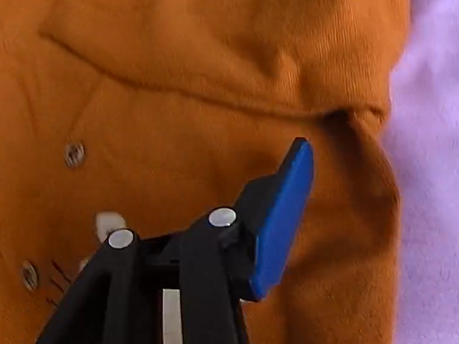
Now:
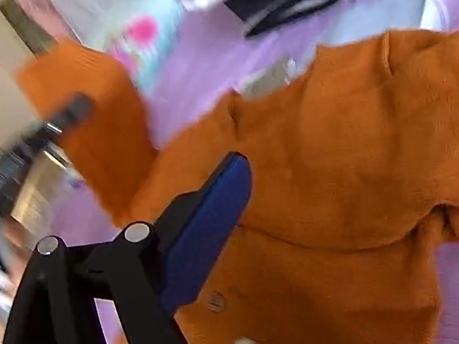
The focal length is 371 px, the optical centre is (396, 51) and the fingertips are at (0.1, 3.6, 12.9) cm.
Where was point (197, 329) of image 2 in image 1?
[33, 187]
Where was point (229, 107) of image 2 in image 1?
out of view
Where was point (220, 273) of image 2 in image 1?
[85, 117]
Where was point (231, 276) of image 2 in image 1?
[100, 123]
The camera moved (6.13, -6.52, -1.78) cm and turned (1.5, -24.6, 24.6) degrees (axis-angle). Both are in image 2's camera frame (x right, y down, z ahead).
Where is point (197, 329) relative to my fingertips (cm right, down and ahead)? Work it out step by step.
In image 1: (33, 187)
Lens distortion: large, but it has little effect on this depth
Corrected for the turn = (33, 187) rotated by (-1.5, 24.6, -24.6) degrees = (323, 248)
Shift in x = 323 - 197 = 126 px
Pixels from centre = 323 - 396 = -73 px
Depth = (focal length * move right - pixels from centre * move ahead) / shift = (371 * 6.13 - (-73) * (-1.78)) / 126 = (2274.23 - 129.94) / 126 = 2144.29 / 126 = 17.0 cm
Right of the camera ≈ -13.5 cm
Down from the camera ≈ 18.8 cm
Offset = (right, down, depth) - fingertips = (-13.5, 18.8, 17.0) - (0.1, 3.6, 12.9) = (-13.6, 15.2, 4.1) cm
Would closing now pinch that exact spot? no
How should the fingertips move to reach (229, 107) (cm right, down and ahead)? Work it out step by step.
In image 1: out of view, so can't triangulate
Depth by eye ≈ 32.3 cm
Right of the camera ≈ -15.8 cm
Down from the camera ≈ 5.3 cm
Offset = (right, down, depth) - fingertips = (-15.8, 5.3, 32.3) - (0.1, 3.6, 12.9) = (-15.9, 1.7, 19.4) cm
Would closing now pinch that exact spot? no
